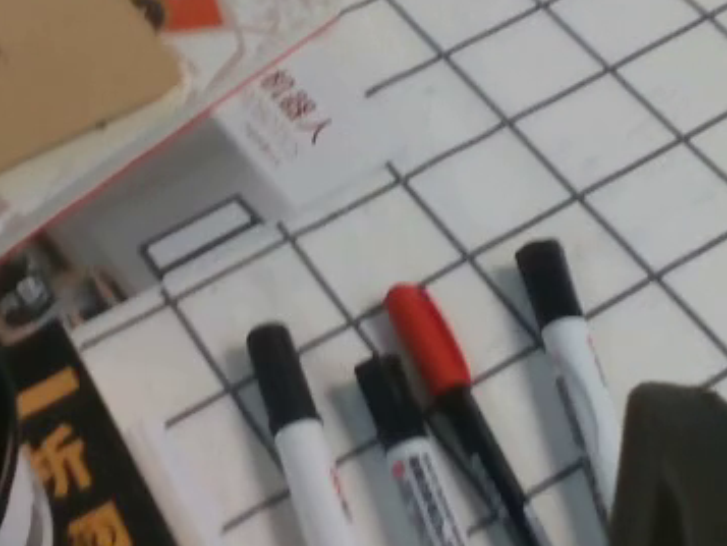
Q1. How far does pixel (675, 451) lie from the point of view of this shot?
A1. It's roughly 10.2 cm from the lens.

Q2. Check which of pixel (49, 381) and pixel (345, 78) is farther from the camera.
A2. That would be pixel (345, 78).

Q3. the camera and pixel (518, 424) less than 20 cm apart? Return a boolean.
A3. false

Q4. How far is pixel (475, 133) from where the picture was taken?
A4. Pixel (475, 133) sits about 45.8 cm away.

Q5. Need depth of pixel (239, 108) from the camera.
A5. Pixel (239, 108) sits about 45.8 cm away.

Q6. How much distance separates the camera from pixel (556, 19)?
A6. Its depth is about 48.7 cm.

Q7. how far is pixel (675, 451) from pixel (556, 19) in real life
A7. Around 40.4 cm.

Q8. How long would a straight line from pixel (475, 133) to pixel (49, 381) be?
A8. My estimate is 18.4 cm.

